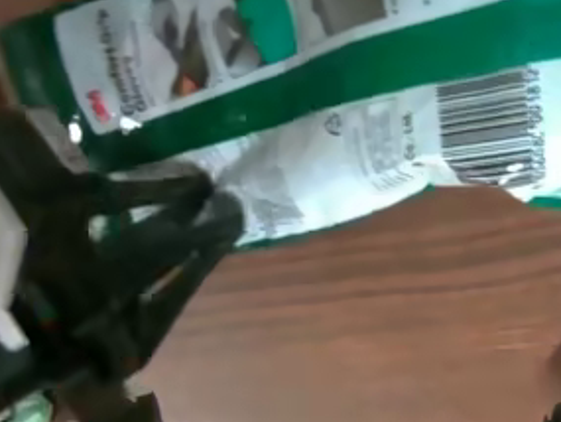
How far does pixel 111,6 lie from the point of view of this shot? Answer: 31.0 centimetres
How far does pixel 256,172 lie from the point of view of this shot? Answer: 28.0 centimetres
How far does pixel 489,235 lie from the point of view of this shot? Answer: 25.2 centimetres
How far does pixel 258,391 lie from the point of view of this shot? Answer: 32.6 centimetres
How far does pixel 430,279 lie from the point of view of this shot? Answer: 26.8 centimetres
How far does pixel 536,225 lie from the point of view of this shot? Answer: 24.1 centimetres
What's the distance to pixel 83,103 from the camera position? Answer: 32.7 centimetres
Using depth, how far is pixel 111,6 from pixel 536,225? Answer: 21.8 centimetres
